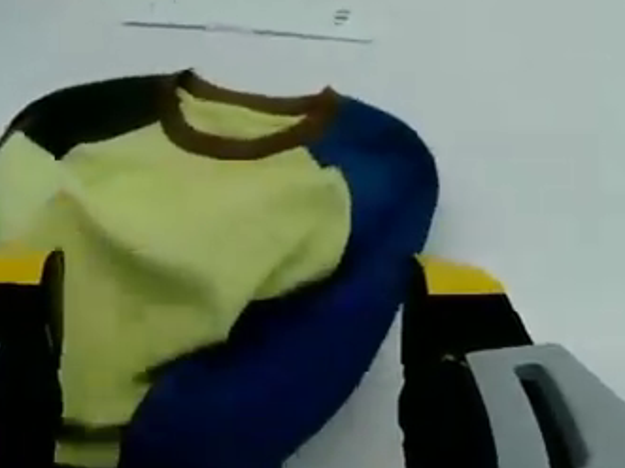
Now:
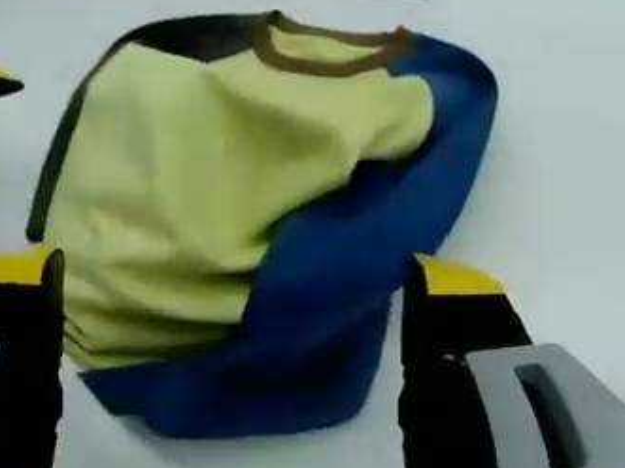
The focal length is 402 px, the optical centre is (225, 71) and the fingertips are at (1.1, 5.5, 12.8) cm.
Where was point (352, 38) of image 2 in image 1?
[271, 105]
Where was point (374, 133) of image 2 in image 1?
[284, 250]
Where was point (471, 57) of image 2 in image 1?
[402, 127]
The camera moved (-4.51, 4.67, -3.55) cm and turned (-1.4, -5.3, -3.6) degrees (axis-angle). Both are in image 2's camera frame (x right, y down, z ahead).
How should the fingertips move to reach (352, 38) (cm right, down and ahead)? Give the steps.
In image 1: (271, 105)
Lens distortion: small
Corrected for the turn = (271, 105) rotated by (1.4, 5.3, 3.6) degrees = (307, 100)
Disparity in y = 100 - 38 = 62 px
Pixels from centre = 100 - 71 = 29 px
Depth = (focal length * move down - pixels from centre * move ahead) / disparity = (402 * 4.67 - 29 * (-3.55)) / 62 = (1877.34 - (-102.95)) / 62 = 1980.29 / 62 = 31.9 cm
Right of the camera ~ 10.4 cm
Down from the camera ~ -2.7 cm
From the fingertips = (right, down, depth) - fingertips = (10.4, -2.7, 31.9) - (1.1, 5.5, 12.8) = (9.3, -8.2, 19.1) cm
If I closed now, would that point be between the fingertips? no
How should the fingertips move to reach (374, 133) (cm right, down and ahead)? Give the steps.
In image 1: (284, 250)
Lens distortion: too large to triangulate
Estimated depth ~ 18.0 cm
Right of the camera ~ 7.1 cm
Down from the camera ~ 2.9 cm
From the fingertips = (right, down, depth) - fingertips = (7.1, 2.9, 18.0) - (1.1, 5.5, 12.8) = (6.0, -2.6, 5.2) cm
If I closed now, would that point be between the fingertips? no
